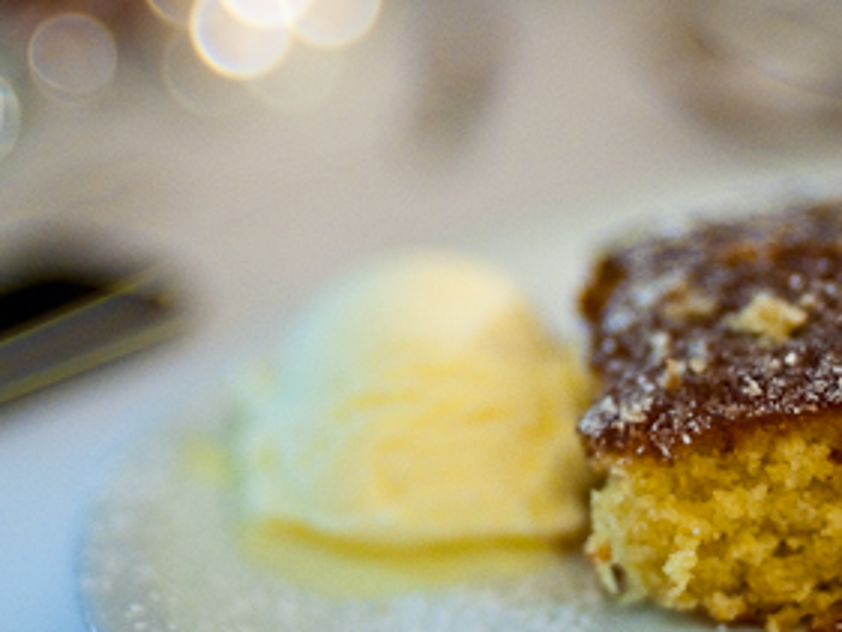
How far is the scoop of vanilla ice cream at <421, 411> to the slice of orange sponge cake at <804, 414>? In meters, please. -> 0.07 m
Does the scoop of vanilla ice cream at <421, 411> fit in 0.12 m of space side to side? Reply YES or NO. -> YES
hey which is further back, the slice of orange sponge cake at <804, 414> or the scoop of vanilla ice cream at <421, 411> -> The scoop of vanilla ice cream
